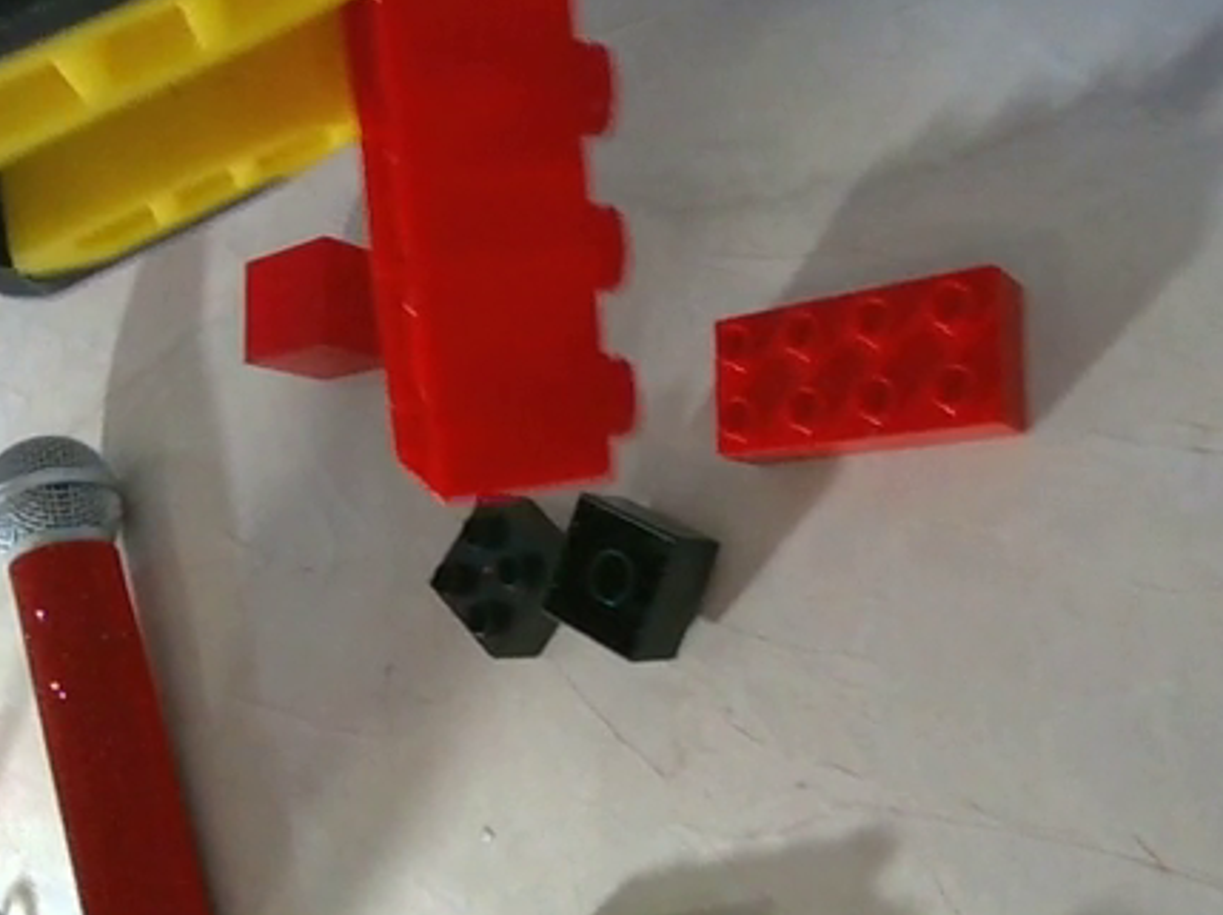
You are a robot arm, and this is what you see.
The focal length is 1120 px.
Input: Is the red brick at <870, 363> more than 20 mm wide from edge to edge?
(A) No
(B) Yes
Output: B
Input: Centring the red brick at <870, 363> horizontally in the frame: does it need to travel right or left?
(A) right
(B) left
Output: B
